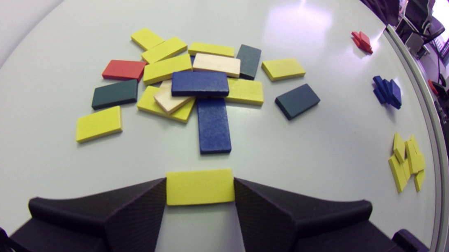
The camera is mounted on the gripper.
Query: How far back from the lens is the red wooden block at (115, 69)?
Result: 155 mm
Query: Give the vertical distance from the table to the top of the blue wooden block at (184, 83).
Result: 16 mm
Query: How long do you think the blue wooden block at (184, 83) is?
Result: 41 mm
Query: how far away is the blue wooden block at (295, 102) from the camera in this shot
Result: 139 mm
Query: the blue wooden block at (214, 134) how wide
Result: 21 mm
